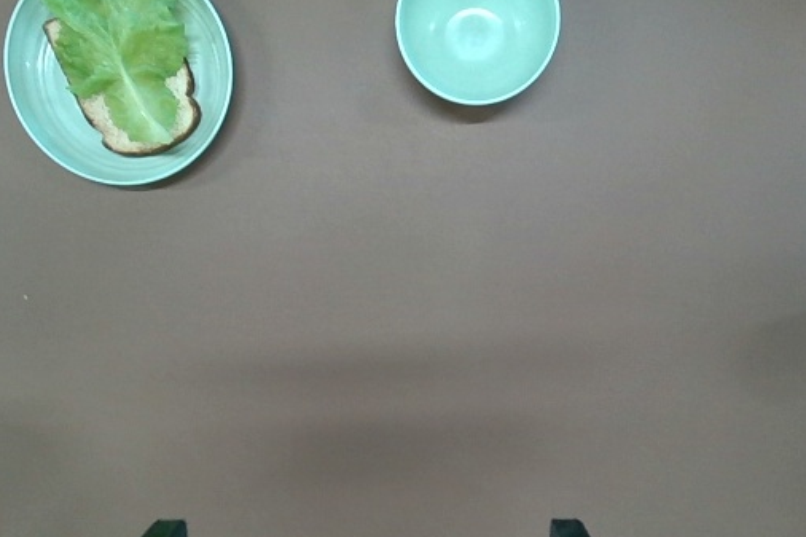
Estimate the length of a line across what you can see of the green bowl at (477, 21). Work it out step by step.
Real span ~ 13.6 cm
Edges: (395, 19), (559, 19)
Apparent span = 559 - 395 = 164 px
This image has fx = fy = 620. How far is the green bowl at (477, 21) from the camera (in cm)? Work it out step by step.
Distance = focal length * real span / apparent span = 620 * 13.6 / 164 = 51.4 cm
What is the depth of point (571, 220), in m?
0.58
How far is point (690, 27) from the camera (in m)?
0.56
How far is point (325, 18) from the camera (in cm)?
55.6
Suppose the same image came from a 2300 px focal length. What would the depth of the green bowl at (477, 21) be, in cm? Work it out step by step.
Distance = focal length * real span / apparent span = 2300 * 13.6 / 164 = 190.7 cm
